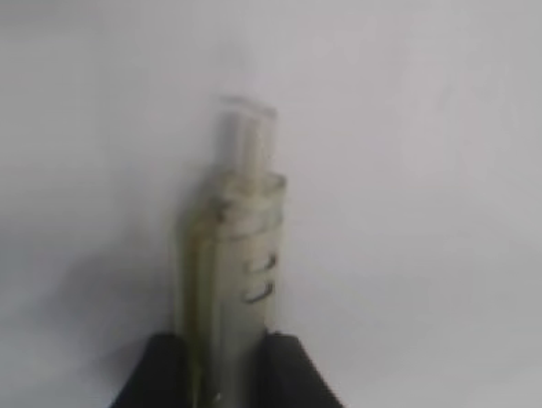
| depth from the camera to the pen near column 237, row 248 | 103 mm |
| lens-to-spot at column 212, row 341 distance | 109 mm |
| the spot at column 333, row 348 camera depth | 118 mm |
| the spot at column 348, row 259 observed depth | 112 mm |
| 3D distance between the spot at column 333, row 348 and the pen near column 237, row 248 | 28 mm |
